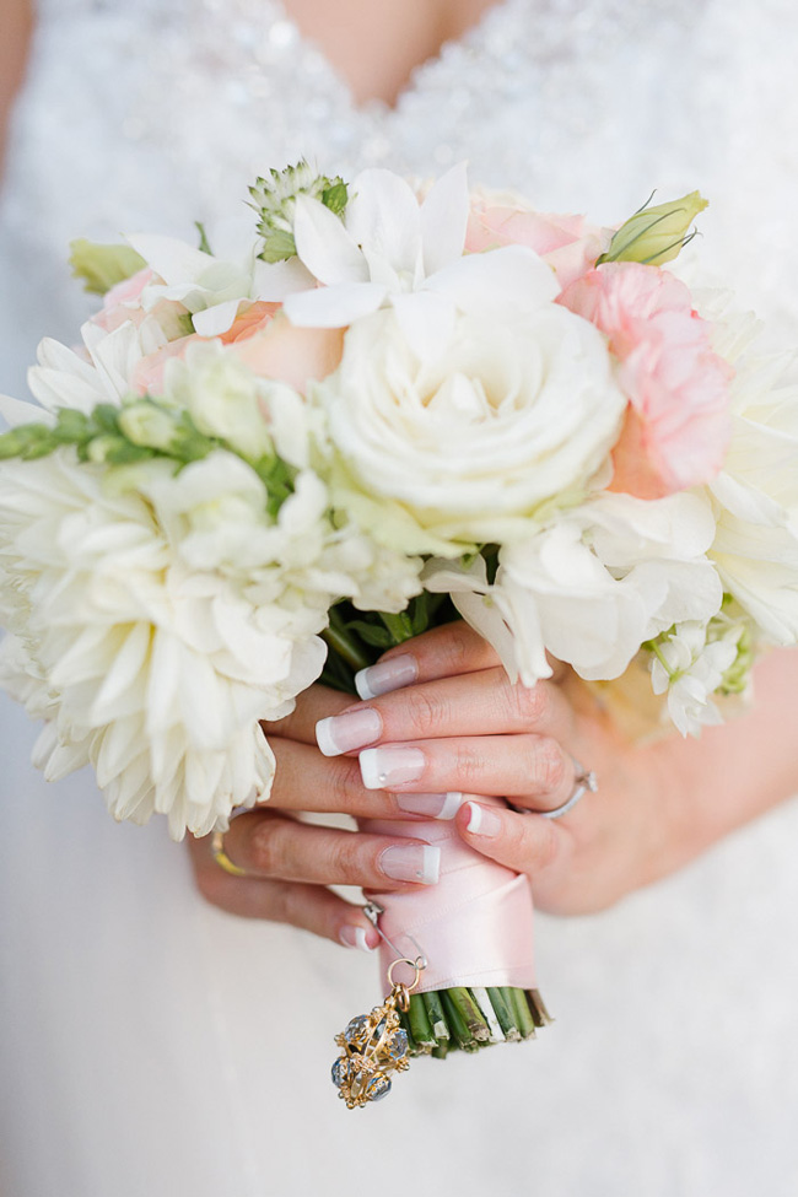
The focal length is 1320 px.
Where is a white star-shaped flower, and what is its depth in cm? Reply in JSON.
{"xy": [405, 260], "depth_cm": 35.1}
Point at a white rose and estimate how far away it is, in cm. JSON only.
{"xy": [469, 425], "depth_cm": 31.0}
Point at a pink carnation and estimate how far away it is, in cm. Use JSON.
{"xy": [658, 377], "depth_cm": 31.1}
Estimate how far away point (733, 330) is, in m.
0.362
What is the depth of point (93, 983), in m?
0.502
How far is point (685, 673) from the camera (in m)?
0.388
